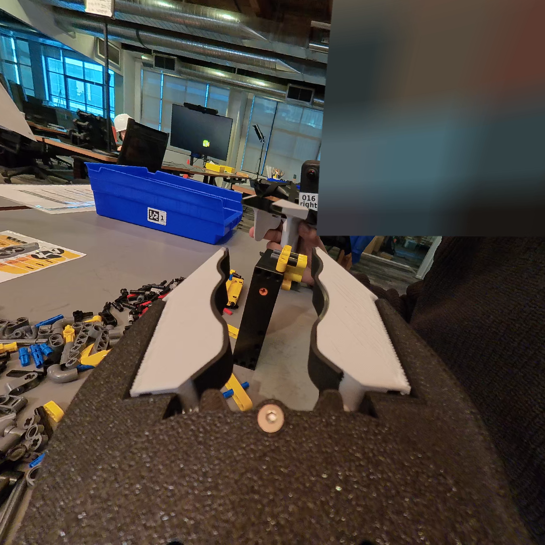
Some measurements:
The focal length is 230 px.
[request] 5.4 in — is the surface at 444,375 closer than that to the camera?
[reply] yes
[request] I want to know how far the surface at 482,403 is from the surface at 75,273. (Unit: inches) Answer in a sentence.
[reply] A straight line from the surface at 482,403 to the surface at 75,273 would be 17.2 in long.
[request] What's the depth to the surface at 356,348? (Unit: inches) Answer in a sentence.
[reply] Relative to the camera, the surface at 356,348 sits at a depth of 2.9 in.
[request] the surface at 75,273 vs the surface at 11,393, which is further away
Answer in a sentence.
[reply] From the camera's viewpoint, the farther of the surface at 75,273 and the surface at 11,393 is the surface at 75,273.
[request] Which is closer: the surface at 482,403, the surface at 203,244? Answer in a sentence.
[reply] Of the surface at 482,403 and the surface at 203,244, the lower depth value goes to the surface at 482,403.
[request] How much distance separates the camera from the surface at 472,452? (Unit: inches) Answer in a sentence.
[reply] The depth of the surface at 472,452 is 2.0 in.
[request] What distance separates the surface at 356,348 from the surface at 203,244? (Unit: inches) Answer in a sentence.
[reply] The vector from the surface at 356,348 to the surface at 203,244 has a length of 18.6 in.
